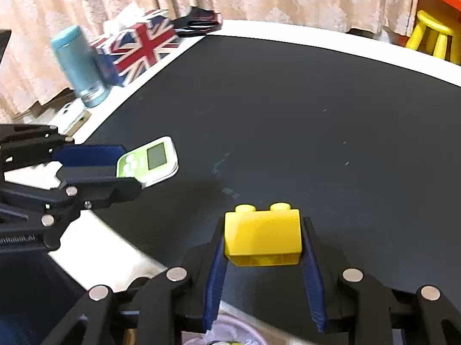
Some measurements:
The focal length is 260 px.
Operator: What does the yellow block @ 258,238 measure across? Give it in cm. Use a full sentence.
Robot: For the yellow block @ 258,238, the width is 3.1 centimeters.
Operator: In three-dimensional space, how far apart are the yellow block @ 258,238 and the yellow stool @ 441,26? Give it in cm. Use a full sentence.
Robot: The yellow stool @ 441,26 lies at a distance from the yellow block @ 258,238 of about 142.7 centimeters.
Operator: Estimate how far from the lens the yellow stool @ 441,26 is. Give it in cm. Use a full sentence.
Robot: As far as I can tell, the yellow stool @ 441,26 is 95.8 centimeters from the camera.
